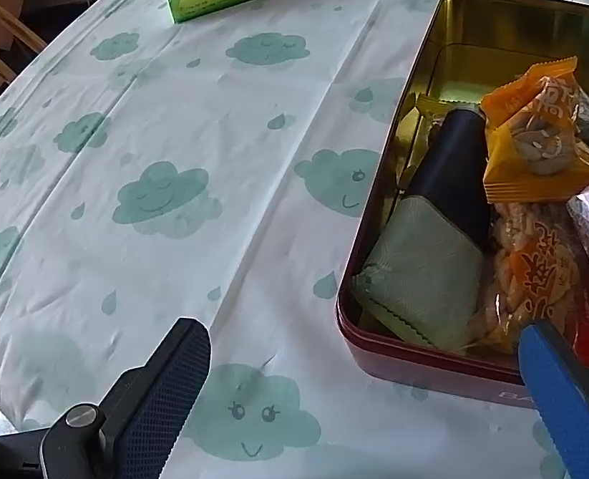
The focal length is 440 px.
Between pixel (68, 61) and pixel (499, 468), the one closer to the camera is pixel (499, 468).
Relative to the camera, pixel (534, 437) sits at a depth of 15 cm.
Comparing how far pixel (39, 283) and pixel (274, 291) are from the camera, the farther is pixel (39, 283).
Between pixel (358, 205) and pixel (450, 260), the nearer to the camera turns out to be pixel (450, 260).
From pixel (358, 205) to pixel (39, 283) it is 21 cm.
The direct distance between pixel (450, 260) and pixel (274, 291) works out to 9 cm.
